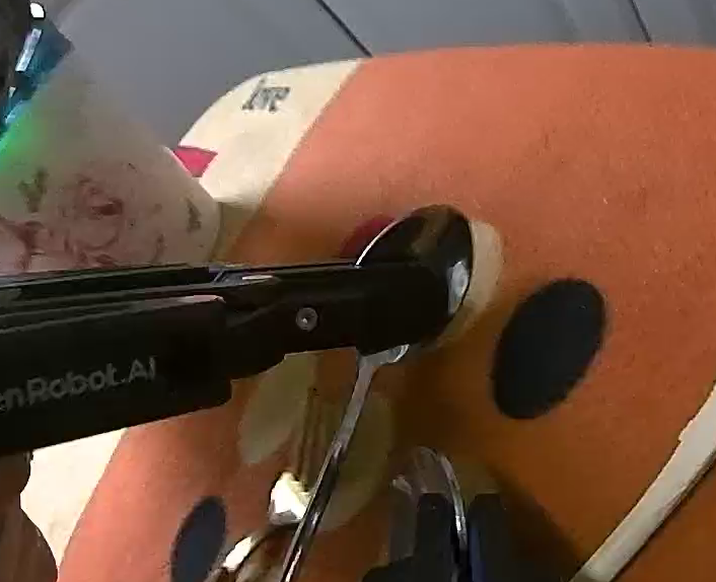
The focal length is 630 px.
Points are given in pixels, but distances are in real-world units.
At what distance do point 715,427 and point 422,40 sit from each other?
73.4cm

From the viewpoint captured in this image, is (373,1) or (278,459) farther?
(373,1)

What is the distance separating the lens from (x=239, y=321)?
117 mm

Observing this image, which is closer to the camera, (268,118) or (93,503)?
(93,503)

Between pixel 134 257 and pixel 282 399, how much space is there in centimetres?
10.6

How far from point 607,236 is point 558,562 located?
80mm

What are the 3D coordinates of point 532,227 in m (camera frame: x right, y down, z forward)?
(0.047, -0.018, 0.166)

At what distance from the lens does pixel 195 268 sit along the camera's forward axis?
0.575ft

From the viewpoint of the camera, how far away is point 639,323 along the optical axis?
0.129 metres

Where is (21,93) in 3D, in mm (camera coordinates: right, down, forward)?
(-131, -78, 209)

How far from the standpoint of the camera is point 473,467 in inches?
5.39

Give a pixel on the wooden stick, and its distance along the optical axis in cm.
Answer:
(692, 448), 10.5 cm

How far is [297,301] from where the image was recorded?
0.135 m

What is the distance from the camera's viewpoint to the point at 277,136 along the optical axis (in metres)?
0.311

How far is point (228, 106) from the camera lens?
1.287ft

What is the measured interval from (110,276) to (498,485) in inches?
4.31

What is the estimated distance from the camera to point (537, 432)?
0.435 feet

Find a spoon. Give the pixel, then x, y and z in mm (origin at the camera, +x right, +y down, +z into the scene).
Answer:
(428, 250), at (19, -11, 166)

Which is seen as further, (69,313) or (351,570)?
(351,570)
